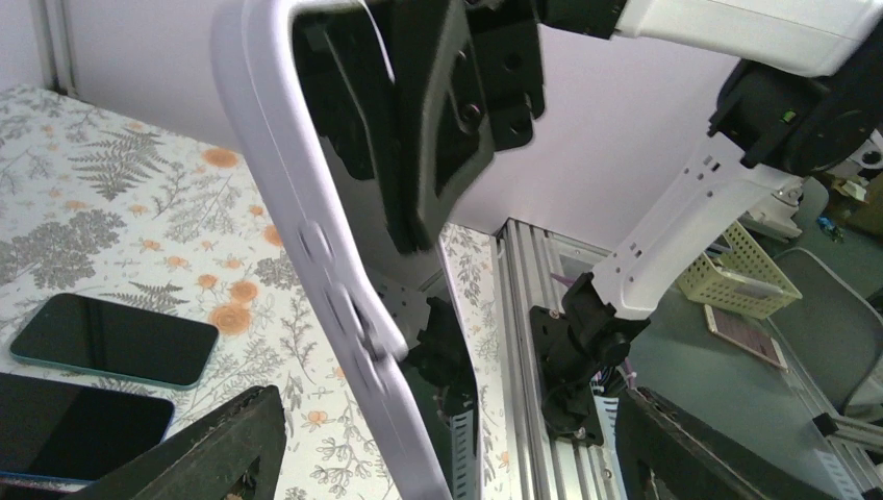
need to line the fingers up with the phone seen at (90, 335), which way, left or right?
left
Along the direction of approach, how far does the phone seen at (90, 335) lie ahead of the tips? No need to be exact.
250 mm
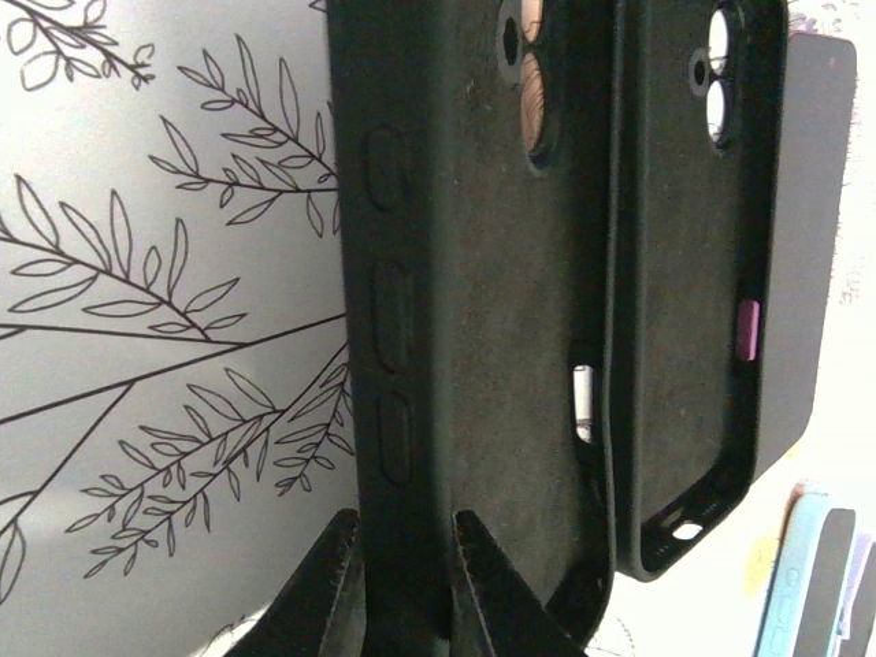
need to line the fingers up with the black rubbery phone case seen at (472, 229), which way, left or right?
right
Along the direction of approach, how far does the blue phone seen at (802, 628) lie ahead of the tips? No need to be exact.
116 mm
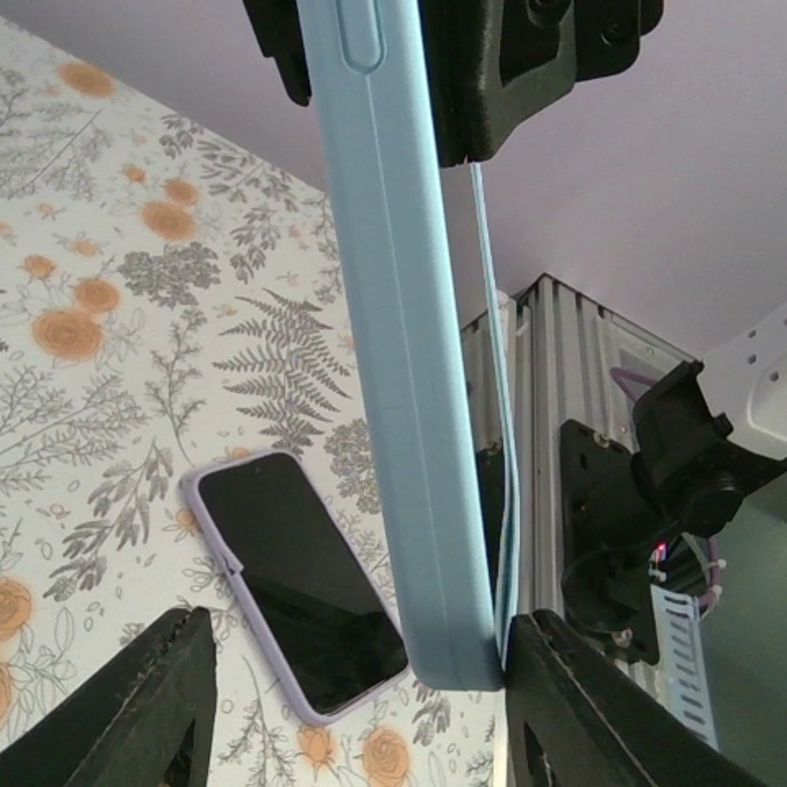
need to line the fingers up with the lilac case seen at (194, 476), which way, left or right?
left
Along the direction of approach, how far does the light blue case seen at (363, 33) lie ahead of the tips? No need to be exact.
5 mm
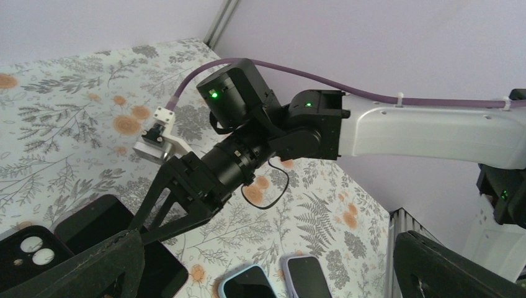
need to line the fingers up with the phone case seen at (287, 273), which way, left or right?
right
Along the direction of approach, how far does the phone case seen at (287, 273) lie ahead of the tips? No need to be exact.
219 mm
